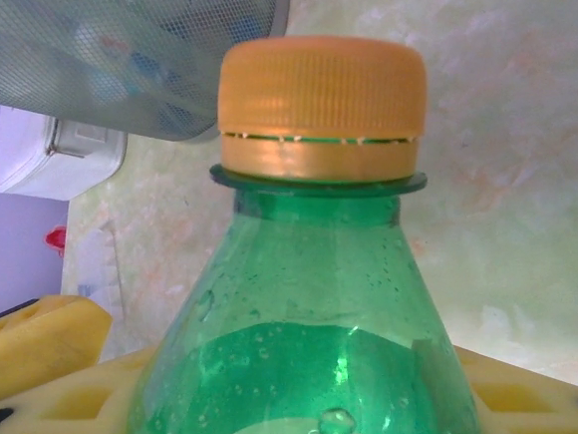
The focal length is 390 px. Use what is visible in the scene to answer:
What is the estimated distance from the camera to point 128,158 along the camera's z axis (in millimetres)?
479

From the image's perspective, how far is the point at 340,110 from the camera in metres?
0.06

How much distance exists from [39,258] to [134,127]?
419 mm

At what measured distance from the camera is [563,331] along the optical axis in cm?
18.3

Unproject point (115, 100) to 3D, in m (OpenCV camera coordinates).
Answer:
(-0.129, -0.087, 0.286)

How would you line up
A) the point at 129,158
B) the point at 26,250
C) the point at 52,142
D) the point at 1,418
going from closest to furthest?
the point at 1,418 → the point at 52,142 → the point at 129,158 → the point at 26,250

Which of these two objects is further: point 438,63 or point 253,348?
point 438,63

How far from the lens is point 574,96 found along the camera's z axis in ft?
0.62

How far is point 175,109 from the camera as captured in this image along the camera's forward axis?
316mm

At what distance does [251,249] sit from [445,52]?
8.70 inches

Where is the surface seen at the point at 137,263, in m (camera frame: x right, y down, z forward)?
(-0.172, 0.053, 0.440)

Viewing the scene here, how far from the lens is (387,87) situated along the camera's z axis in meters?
0.07

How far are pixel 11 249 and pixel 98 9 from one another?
0.52 m

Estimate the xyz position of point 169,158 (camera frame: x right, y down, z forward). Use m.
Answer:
(-0.129, -0.064, 0.418)

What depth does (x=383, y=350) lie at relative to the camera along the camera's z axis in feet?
0.21

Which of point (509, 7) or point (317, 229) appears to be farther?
point (509, 7)

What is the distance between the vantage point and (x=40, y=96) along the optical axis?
262mm

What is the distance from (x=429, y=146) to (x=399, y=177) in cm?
18.0

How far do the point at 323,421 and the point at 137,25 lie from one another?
0.844 feet

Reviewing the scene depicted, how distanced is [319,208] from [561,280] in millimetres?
177

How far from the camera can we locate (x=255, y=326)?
6.3 centimetres

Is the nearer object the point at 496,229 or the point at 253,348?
the point at 253,348

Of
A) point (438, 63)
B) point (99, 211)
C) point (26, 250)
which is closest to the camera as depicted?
point (438, 63)
